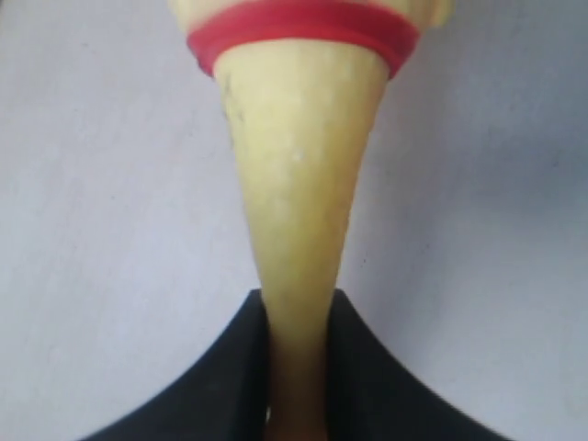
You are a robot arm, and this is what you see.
Point (x=173, y=394) lies at roughly 71 mm from the camera.
The z-distance from the camera to point (x=393, y=375) is 77 mm.
The 3D distance between point (x=173, y=394) and point (x=393, y=375) comes to 36 mm.
From where the picture was taken, point (x=192, y=287) is about 201 mm away.
The photo places point (x=134, y=238) at a depth of 212 mm.
Looking at point (x=350, y=382) and point (x=274, y=276), what sits nearer the lens is point (x=350, y=382).
Relative to the camera, point (x=288, y=154) sits at a depth of 88 mm.
